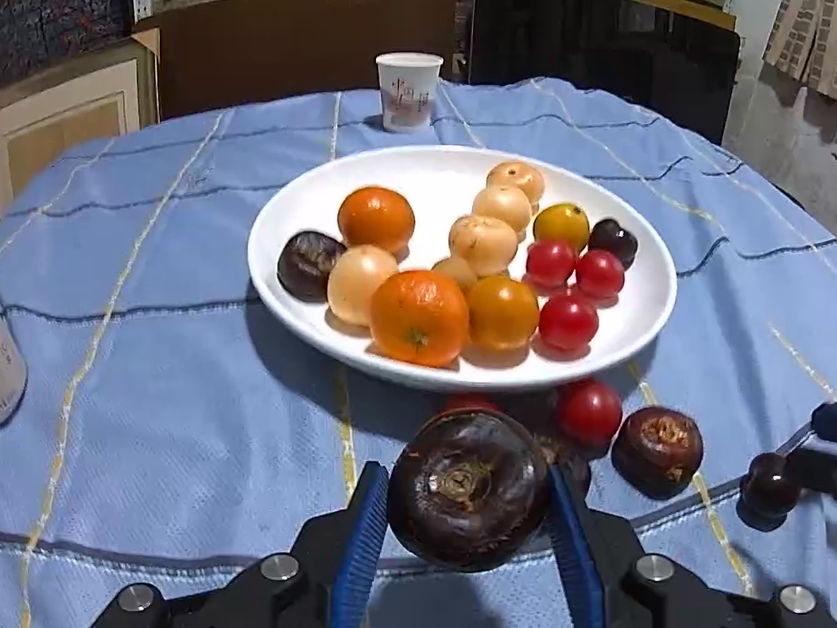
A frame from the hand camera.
The breadth of the red tomato located at (x=588, y=411) is about 2.9 cm.
From the lens, the blue tablecloth located at (x=170, y=452) is about 19.3 cm away.
In this photo, of the large dark brown fruit located at (x=467, y=502) and the white plate located at (x=646, y=316), the more distant one is the white plate.
